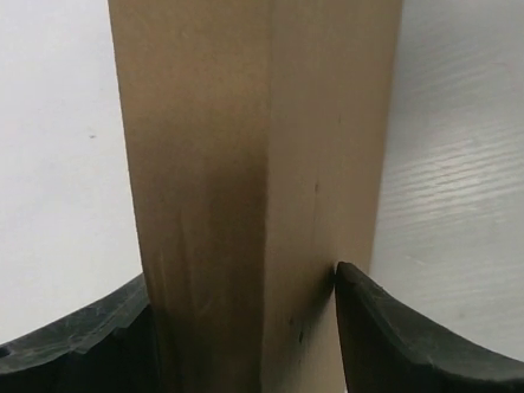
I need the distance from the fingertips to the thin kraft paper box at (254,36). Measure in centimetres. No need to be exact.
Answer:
9
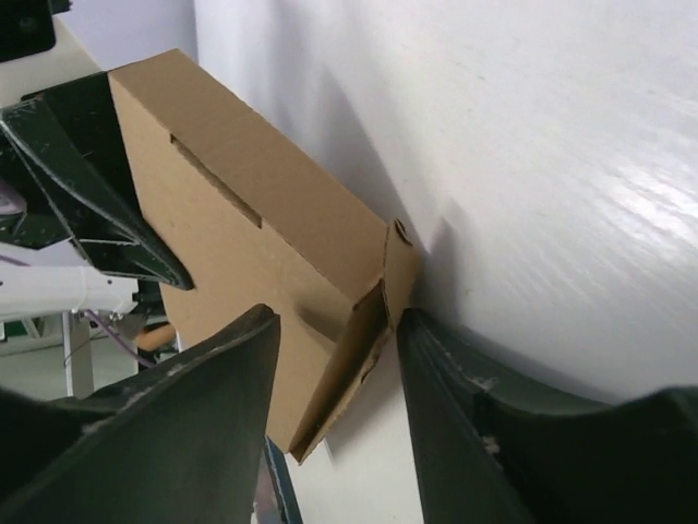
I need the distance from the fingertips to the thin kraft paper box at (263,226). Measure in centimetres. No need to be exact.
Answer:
4
